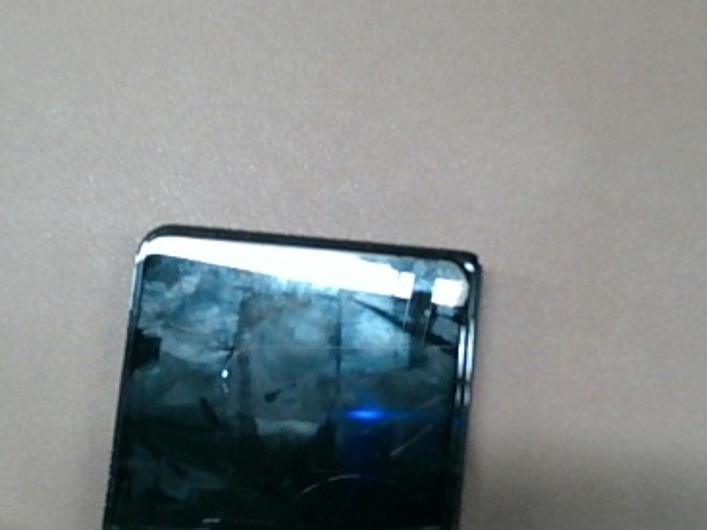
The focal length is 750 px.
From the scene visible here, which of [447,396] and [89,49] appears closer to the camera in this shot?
[447,396]

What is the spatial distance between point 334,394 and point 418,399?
17 mm

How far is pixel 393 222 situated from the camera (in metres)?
0.165

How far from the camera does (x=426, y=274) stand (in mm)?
155

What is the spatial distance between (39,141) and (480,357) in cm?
11.1

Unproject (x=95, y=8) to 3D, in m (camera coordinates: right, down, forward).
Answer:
(-0.060, -0.060, 0.174)

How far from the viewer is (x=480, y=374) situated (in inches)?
6.31

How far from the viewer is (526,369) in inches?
6.30

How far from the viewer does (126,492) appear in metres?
0.150

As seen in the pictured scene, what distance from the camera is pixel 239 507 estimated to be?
0.149m

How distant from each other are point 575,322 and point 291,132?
0.246 ft

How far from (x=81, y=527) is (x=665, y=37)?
16.8 centimetres

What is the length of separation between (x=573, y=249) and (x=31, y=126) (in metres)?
0.125

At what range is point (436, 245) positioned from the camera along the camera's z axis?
164 mm

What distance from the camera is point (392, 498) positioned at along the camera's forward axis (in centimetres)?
14.9

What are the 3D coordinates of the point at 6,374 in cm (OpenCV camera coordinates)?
(-7.8, 2.5, 16.4)

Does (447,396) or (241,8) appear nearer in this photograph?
(447,396)

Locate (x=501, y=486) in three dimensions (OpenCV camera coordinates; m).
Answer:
(0.031, 0.047, 0.157)

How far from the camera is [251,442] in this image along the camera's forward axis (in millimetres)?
151

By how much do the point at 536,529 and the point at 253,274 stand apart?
0.264ft
